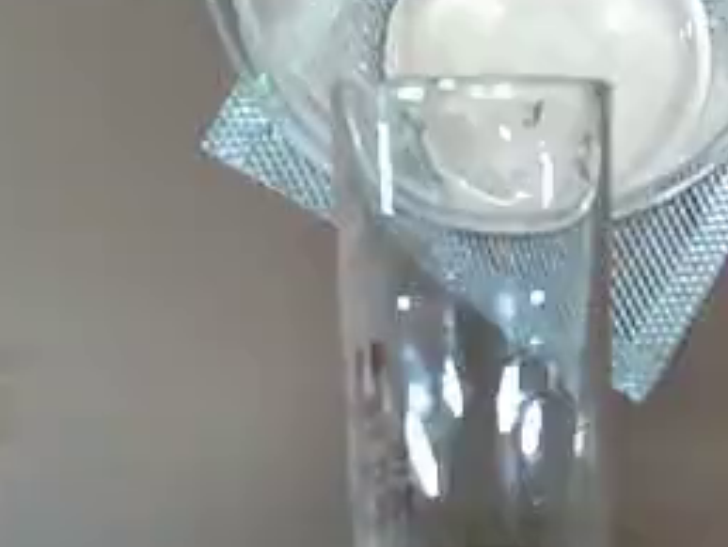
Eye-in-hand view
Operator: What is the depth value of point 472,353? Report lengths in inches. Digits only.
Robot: 4.8
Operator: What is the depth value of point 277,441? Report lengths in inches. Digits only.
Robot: 16.7
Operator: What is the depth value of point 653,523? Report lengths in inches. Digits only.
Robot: 15.6
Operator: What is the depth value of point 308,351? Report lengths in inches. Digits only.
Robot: 16.6
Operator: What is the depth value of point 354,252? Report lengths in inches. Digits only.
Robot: 4.9
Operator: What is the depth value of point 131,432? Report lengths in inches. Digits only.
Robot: 17.2
